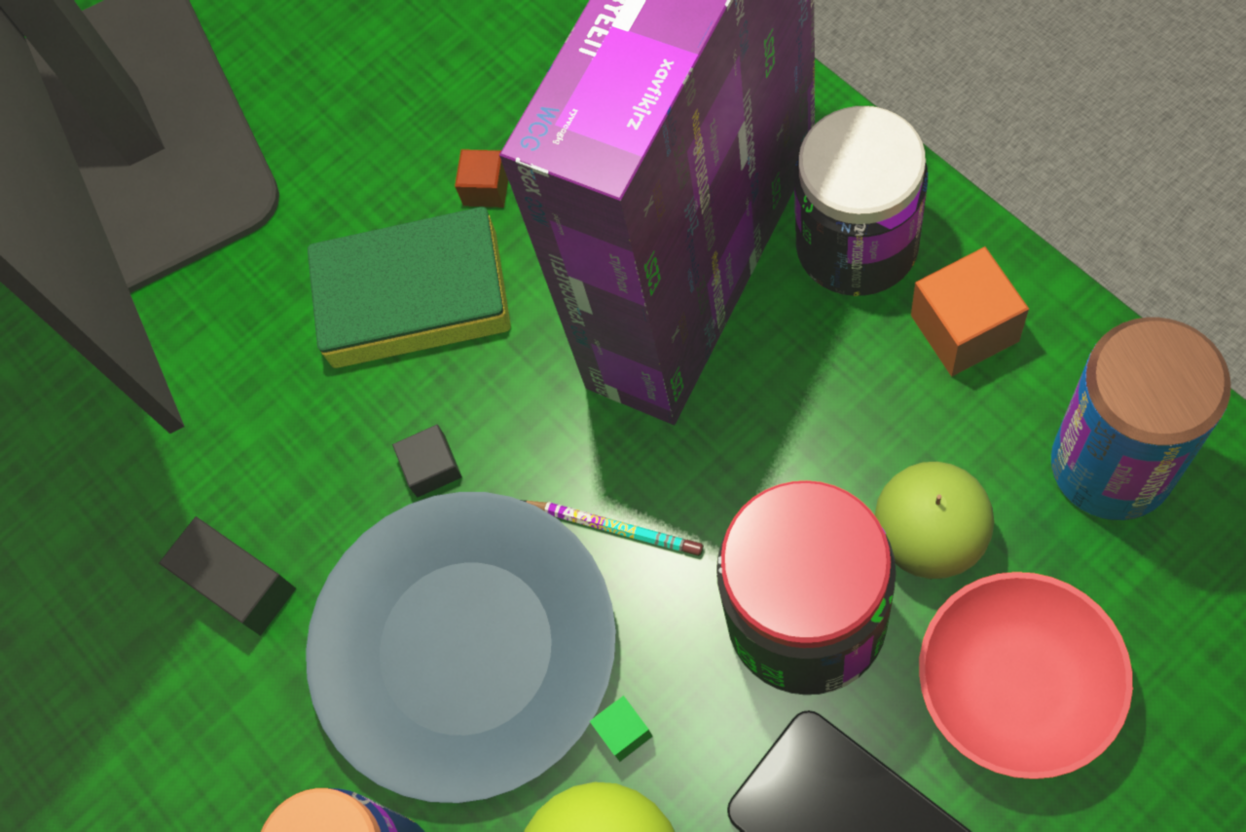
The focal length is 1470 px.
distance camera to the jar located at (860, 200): 77.5 cm
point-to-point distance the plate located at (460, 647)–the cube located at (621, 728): 10.5 cm
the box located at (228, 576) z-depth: 81.2 cm
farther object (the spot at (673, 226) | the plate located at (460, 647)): the plate located at (460, 647)
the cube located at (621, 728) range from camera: 76.3 cm
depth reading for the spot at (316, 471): 86.3 cm
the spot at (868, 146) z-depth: 78.7 cm
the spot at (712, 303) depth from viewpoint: 81.7 cm
